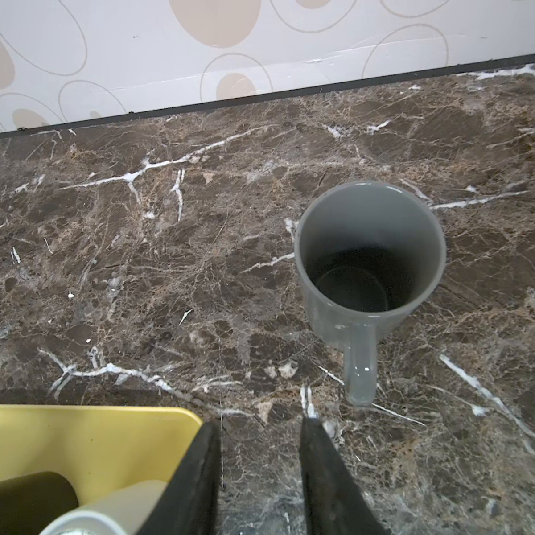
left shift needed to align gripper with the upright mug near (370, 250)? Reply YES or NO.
NO.

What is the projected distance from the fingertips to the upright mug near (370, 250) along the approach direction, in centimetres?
15.6 centimetres.

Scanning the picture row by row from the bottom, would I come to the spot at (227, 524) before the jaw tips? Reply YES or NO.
YES.

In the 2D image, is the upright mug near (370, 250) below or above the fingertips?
Above.

